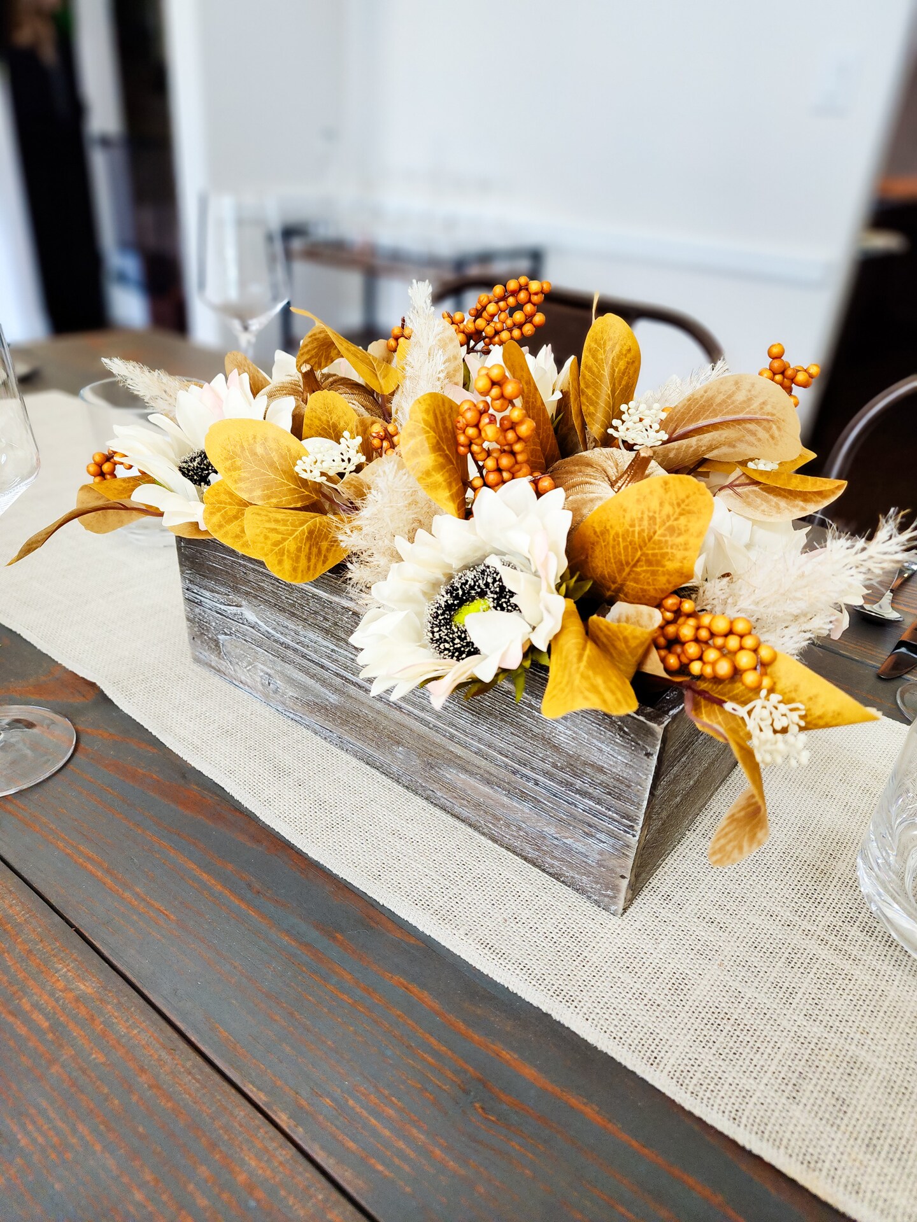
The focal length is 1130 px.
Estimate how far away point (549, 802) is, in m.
0.537
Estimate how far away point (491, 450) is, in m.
0.505
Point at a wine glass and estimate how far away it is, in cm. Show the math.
Location: (241, 263)
Endpoints: (232, 196), (249, 358)
Size in pixels = √((249 - 232)² + (358 - 196)²) = 163 px
Physical size ≈ 16.2 cm
Depth = focal length · physical size / size in pixels = 1130 · 16.2 / 163 = 112.3 cm
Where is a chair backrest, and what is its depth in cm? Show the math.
Location: (580, 316)
Endpoints: (433, 293), (717, 340)
Size in pixels = √((717 - 433)² + (340 - 293)²) = 288 px
Physical size ≈ 34.5 cm
Depth = focal length · physical size / size in pixels = 1130 · 34.5 / 288 = 135.4 cm
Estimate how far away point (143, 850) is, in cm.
56.9
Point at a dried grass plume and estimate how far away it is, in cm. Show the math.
Location: (427, 353)
Endpoints: (404, 423), (429, 282)
Size in pixels = √((429 - 404)² + (423 - 282)²) = 143 px
Physical size ≈ 6.9 cm
Depth = focal length · physical size / size in pixels = 1130 · 6.9 / 143 = 54.5 cm
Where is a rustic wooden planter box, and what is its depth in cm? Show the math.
Location: (466, 744)
Endpoints: (187, 603), (681, 832)
Size in pixels = √((681 - 187)² + (832 - 603)²) = 544 px
Physical size ≈ 27.0 cm
Depth = focal length · physical size / size in pixels = 1130 · 27.0 / 544 = 56.1 cm
